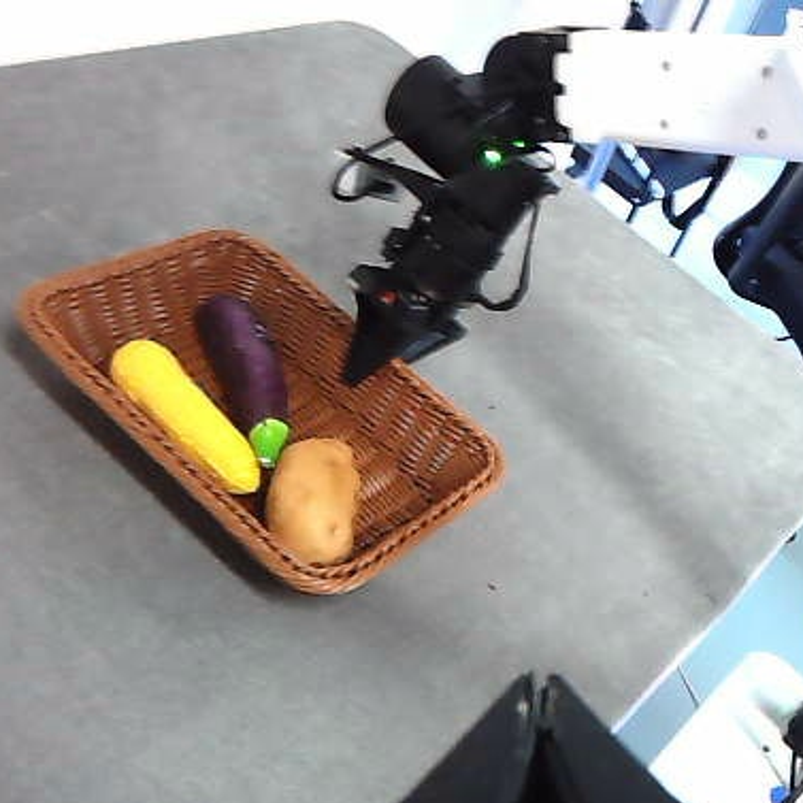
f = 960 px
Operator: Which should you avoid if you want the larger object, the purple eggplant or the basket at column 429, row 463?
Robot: The purple eggplant
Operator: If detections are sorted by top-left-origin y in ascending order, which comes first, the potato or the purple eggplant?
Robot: The purple eggplant
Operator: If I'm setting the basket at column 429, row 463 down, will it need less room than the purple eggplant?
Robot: No
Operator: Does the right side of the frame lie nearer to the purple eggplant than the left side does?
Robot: No
